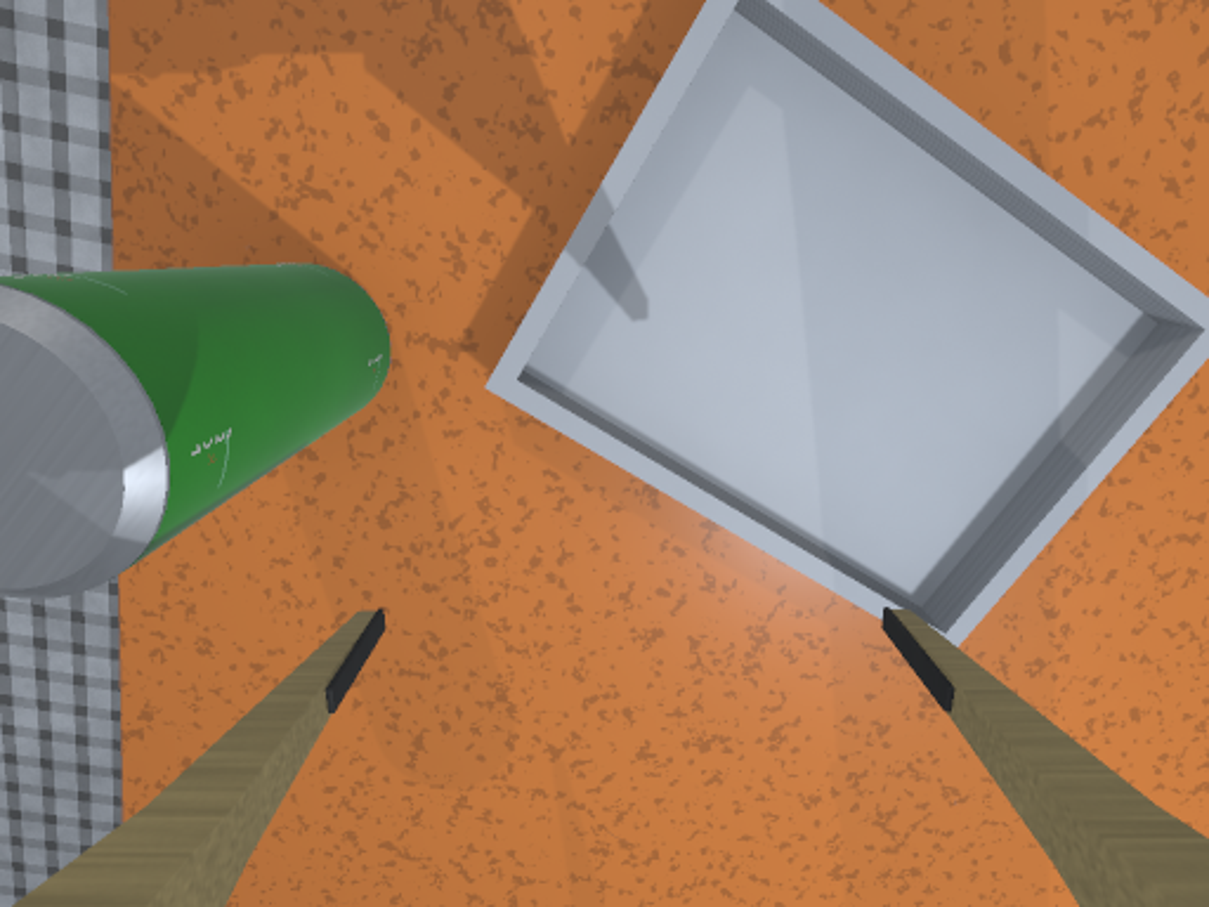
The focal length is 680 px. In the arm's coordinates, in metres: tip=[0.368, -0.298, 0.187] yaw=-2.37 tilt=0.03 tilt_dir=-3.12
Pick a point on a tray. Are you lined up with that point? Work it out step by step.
Tray: at (851, 320)
Going straight down, the gripper lands at: (616, 461)
Gap right in the picture ≈ 0.080 m
Gap up in the picture ≈ 0.051 m
Picture right, in the arm's axes = (cos(yaw), sin(yaw)) = (cos(-2.37), sin(-2.37)) = (-0.717, -0.697)
Picture up, in the arm's axes = (-sin(yaw), cos(yaw)) = (0.697, -0.717)
Move = gap right * picture right + gap up * picture up = 0.080 * (-0.717, -0.697) + 0.051 * (0.697, -0.717) = (-0.022, -0.092) m
New position = tip + move = (0.368, -0.298) + (-0.022, -0.092) = (0.346, -0.390) m
Distance to move = sqrt((-0.022)^2 + (-0.092)^2) = 0.095 m
Lined up (within 0.02 m)? 0.095 >= 0.02, so no
